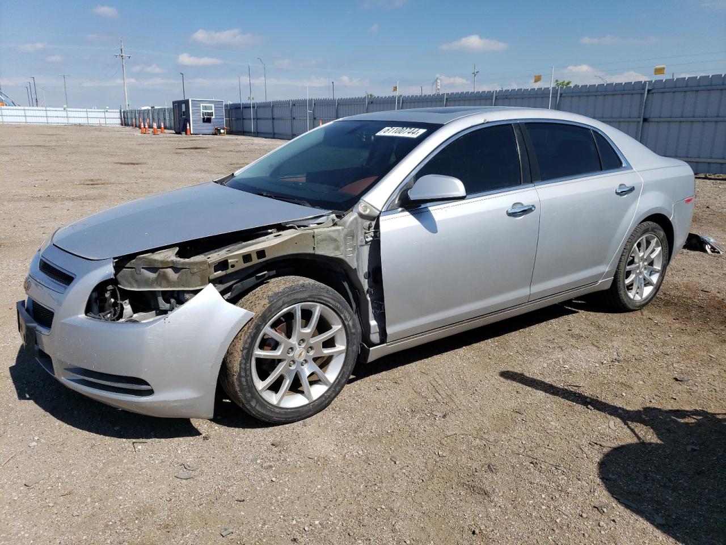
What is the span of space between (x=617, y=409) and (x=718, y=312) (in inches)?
92.1

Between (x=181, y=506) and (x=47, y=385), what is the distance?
159 cm

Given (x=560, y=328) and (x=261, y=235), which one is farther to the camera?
(x=560, y=328)

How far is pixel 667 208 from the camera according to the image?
506 cm

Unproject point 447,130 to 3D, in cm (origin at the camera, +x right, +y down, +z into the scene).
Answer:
(54, -91, 386)

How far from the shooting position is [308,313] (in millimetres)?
3326

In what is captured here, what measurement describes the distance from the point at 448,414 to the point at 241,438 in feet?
3.87

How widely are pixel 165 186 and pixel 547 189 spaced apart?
10580mm

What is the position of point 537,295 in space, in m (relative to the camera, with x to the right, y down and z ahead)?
(1.26, 0.17, 4.33)

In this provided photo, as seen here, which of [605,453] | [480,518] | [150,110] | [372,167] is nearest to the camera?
[480,518]

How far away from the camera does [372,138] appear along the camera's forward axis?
411 cm

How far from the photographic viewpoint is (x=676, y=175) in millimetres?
5156

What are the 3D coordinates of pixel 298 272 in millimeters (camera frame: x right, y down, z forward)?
(-372, 2, 3475)

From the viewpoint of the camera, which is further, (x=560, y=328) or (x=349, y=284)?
(x=560, y=328)

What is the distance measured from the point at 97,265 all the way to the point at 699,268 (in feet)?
20.3

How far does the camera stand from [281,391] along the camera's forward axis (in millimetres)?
3252

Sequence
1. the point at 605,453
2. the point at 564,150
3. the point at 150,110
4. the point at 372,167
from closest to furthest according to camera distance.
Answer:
the point at 605,453
the point at 372,167
the point at 564,150
the point at 150,110

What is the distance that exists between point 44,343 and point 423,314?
2.11 metres

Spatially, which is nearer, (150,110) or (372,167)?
(372,167)

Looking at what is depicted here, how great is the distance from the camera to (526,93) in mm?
20500

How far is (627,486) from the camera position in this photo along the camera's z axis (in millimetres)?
2820

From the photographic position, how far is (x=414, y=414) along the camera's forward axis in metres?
3.48

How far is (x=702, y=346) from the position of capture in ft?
14.9
